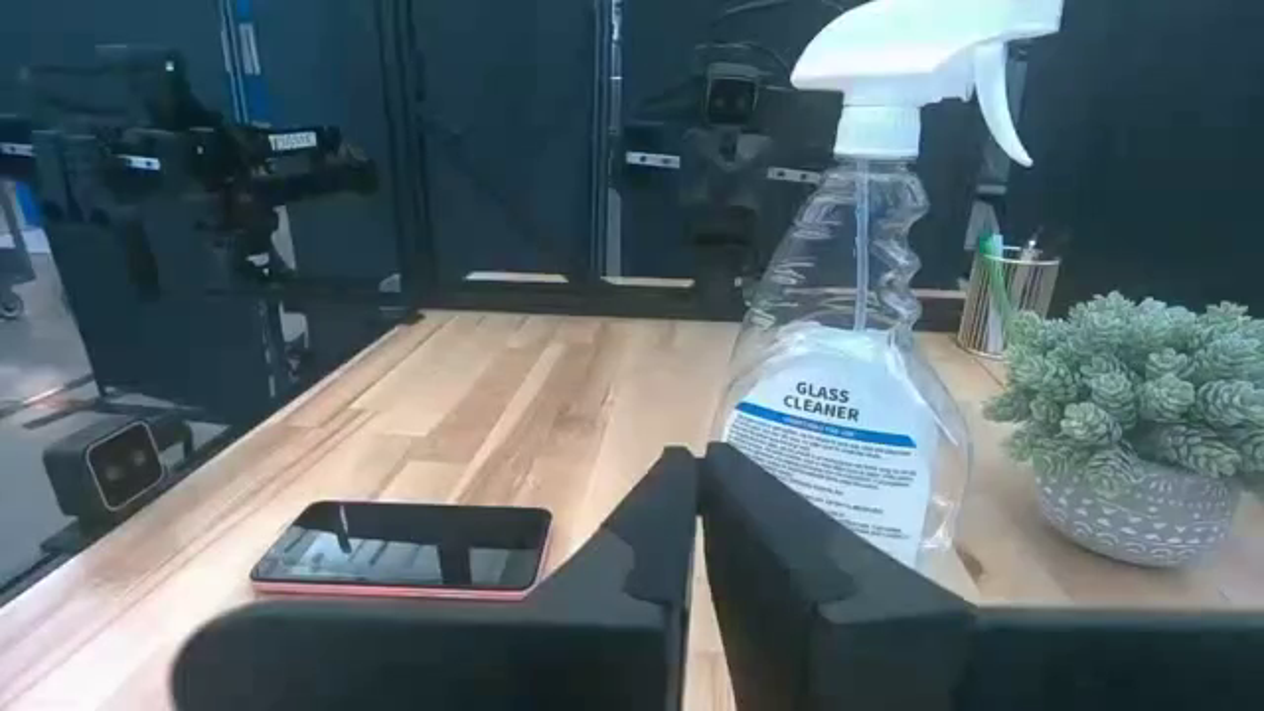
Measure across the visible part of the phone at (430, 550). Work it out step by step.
True size ≈ 15.3 cm
Endpoints: (274, 545), (544, 555)
Size in pixels = √((544 − 274)² + (555 − 545)²) = 270 px
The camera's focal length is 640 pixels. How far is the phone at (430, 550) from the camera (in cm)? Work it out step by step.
Depth = focal length × true size ÷ size in pixels = 640 × 15.3 ÷ 270 = 36.3 cm
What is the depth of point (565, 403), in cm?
54.1
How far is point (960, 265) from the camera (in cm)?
76.6
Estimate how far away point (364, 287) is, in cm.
78.5
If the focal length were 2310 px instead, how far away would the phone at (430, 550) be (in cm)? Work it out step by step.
Depth = focal length × true size ÷ size in pixels = 2310 × 15.3 ÷ 270 = 130.9 cm
